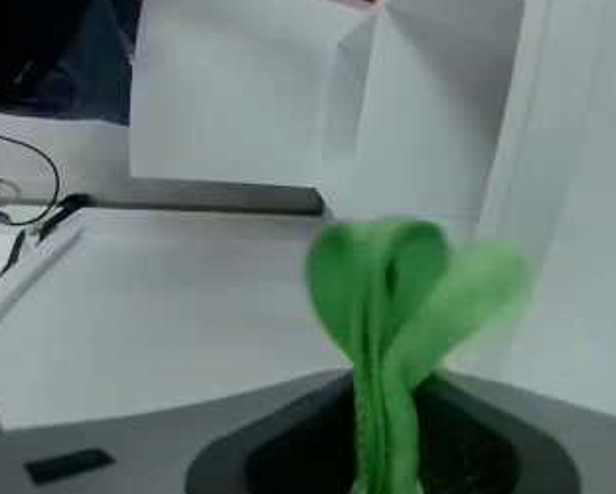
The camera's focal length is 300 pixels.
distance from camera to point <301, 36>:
48.8 cm.
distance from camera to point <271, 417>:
7.6 cm.
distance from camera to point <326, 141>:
57.1 cm.
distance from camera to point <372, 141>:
36.1 cm.
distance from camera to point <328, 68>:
52.2 cm.
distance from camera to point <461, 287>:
9.8 cm.
